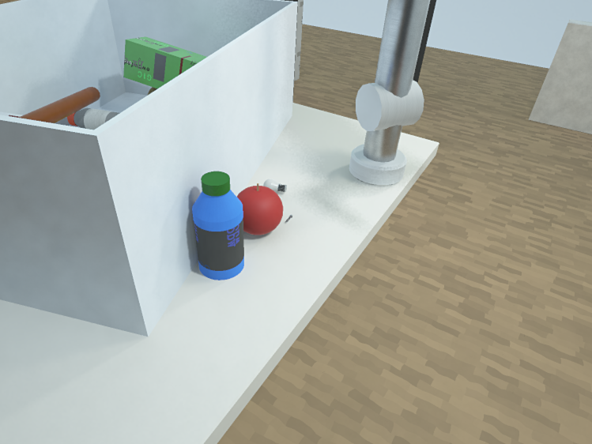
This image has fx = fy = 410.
distance from camera to the point at (118, 235) = 33.7cm
real distance the bottle near (218, 228) to the point at (420, 91) = 37.9cm
d(the point at (449, 249), the point at (297, 129)) = 113.9cm
depth reading for the point at (501, 431) = 112.0cm
